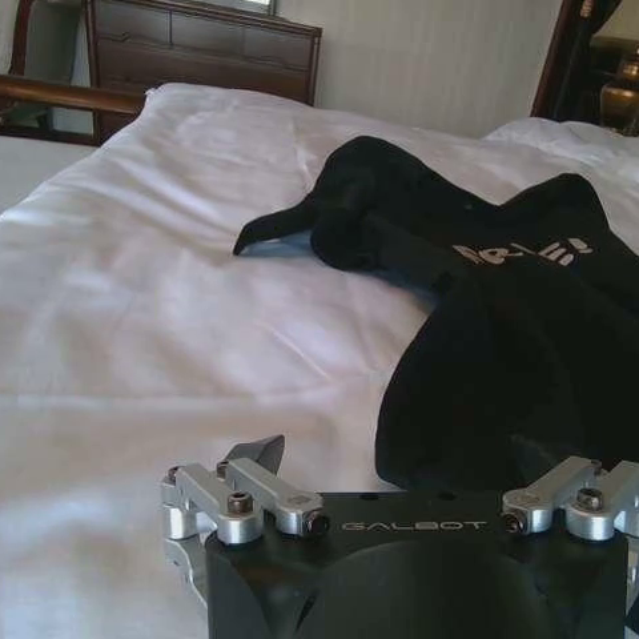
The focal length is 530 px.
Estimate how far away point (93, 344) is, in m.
0.292
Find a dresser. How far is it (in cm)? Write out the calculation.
Pixel: (147, 43)
Opposite edges: (89, 42), (317, 56)
Span in pixels = √((317 - 89)² + (56 - 42)²) = 228 px
True span ≈ 112.1 cm
Distance from the camera = focal length × true span / span in pixels = 530 × 112.1 / 228 = 260.6 cm
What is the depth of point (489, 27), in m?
3.331
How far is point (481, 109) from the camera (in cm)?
356.1
